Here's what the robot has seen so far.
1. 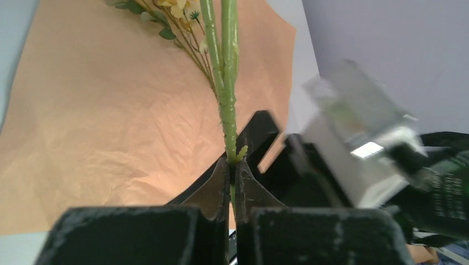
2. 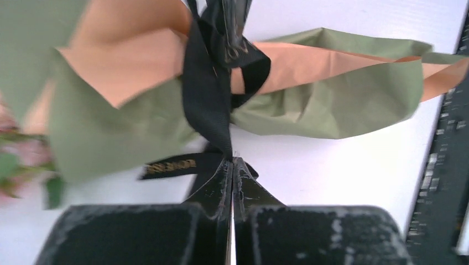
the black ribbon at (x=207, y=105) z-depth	14.8 cm
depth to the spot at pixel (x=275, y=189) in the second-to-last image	17.0 cm
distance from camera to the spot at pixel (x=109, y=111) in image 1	33.6 cm
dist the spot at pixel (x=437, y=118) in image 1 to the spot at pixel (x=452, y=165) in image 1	69.1 cm
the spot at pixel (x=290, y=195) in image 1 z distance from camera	15.9 cm
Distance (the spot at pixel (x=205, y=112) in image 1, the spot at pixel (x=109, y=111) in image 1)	17.5 cm
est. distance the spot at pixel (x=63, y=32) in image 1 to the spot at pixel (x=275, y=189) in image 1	33.8 cm
